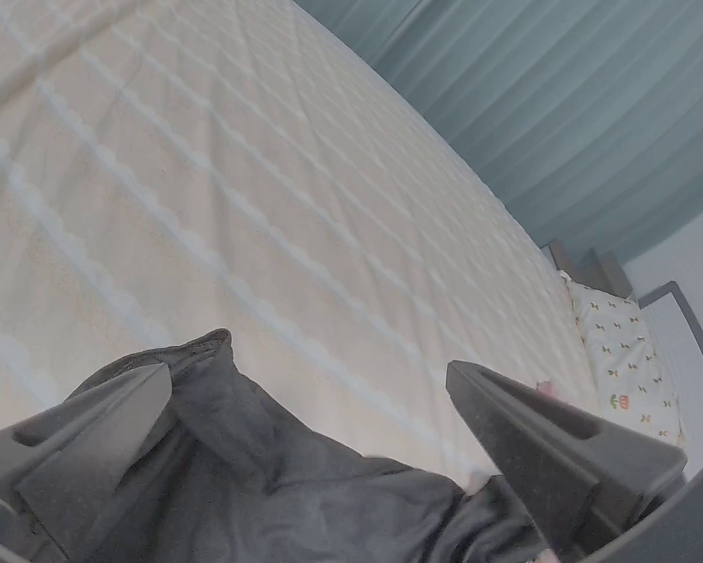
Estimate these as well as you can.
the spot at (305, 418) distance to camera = 23.8 cm.
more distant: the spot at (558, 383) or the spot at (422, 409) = The spot at (558, 383).
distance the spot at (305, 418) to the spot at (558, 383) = 68.4 cm.
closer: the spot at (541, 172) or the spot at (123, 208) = The spot at (123, 208).
